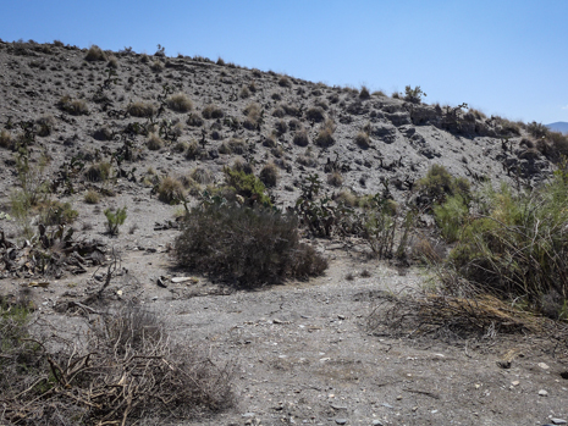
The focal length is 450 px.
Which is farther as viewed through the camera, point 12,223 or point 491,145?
point 491,145

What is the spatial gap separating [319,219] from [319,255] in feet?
9.26

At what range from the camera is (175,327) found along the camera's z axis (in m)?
5.20

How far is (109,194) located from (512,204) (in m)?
12.3

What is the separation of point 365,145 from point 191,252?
17.0 m

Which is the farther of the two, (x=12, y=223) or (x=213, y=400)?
(x=12, y=223)

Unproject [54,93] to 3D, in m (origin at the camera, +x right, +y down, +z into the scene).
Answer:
(-11.01, -5.76, 22.08)

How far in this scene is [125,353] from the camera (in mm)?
3670

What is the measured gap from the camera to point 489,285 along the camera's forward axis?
19.0ft

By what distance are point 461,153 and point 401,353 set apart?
2225cm

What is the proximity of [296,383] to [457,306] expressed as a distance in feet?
7.71

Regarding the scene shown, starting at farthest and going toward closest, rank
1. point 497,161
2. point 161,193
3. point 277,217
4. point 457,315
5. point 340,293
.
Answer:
1. point 497,161
2. point 161,193
3. point 277,217
4. point 340,293
5. point 457,315

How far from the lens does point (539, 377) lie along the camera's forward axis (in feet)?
12.6

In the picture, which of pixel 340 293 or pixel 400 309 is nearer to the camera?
pixel 400 309

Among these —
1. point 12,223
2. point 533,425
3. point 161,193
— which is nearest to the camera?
point 533,425

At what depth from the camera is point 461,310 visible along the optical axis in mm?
5080

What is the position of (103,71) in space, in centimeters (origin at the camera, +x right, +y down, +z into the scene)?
(-1007, -792, 2552)

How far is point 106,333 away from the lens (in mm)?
3764

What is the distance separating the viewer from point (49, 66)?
2459 centimetres

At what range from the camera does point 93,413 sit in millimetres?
3014

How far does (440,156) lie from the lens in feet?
77.3

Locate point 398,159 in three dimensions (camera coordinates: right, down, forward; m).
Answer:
(5.97, -2.79, 22.88)

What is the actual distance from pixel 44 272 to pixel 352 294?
4.79 metres
